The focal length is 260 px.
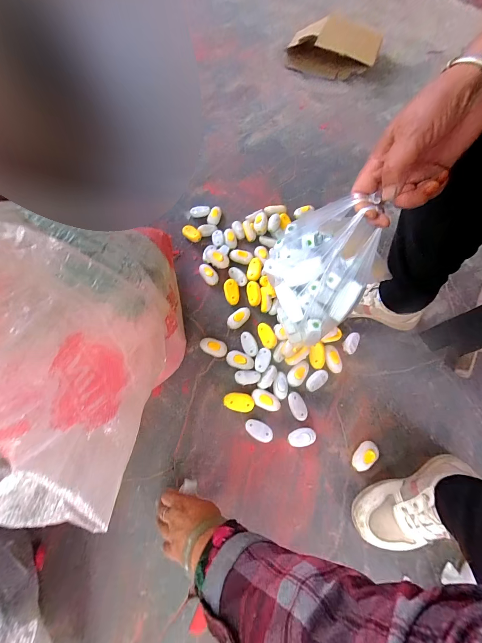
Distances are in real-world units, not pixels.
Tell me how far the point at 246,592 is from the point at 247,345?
0.36m

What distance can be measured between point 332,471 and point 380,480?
93 millimetres

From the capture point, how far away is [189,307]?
1.997 feet

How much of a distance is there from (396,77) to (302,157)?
1.961 ft

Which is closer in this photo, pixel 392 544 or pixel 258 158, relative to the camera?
pixel 392 544

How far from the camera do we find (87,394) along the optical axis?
0.27 m

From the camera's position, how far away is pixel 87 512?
27.7 centimetres

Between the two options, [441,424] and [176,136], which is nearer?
[441,424]

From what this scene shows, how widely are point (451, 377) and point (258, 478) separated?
0.47m

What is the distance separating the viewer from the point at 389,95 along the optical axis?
0.93m

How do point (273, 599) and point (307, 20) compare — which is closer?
point (273, 599)

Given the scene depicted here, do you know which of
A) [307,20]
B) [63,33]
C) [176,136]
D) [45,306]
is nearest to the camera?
[45,306]

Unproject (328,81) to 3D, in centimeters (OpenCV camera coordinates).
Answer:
(33.5, -93.8, 94.5)

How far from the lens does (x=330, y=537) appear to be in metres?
0.51

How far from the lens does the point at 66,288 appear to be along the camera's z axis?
0.27 meters

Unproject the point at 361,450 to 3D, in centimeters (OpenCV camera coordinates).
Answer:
(22.8, 24.2, 54.3)

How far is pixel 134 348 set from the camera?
33.8 centimetres

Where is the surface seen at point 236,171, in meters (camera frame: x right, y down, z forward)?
(-0.019, -0.469, 0.761)

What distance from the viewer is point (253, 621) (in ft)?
0.87

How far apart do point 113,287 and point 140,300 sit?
1.64 inches

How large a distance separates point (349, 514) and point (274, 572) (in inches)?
11.60

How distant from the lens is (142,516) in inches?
19.27

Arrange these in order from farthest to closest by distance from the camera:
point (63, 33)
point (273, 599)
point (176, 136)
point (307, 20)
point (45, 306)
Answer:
point (307, 20) → point (176, 136) → point (63, 33) → point (273, 599) → point (45, 306)
